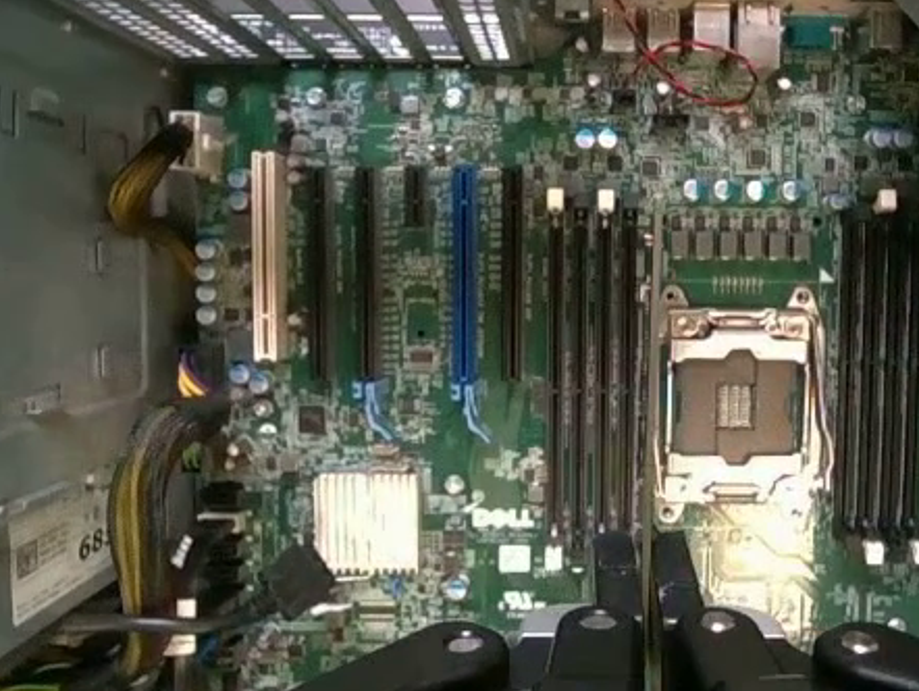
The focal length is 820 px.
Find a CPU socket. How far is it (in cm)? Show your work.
Location: (745, 398)
Endpoints: (735, 310), (745, 499)
Size in the image = √((745 − 735)² + (499 − 310)²) = 189 px
Actual size ≈ 8.1 cm
Depth = focal length × actual size / size in the image = 820 × 8.1 / 189 = 35.1 cm
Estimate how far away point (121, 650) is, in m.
0.28
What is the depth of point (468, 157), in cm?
34.6
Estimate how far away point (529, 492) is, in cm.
35.3
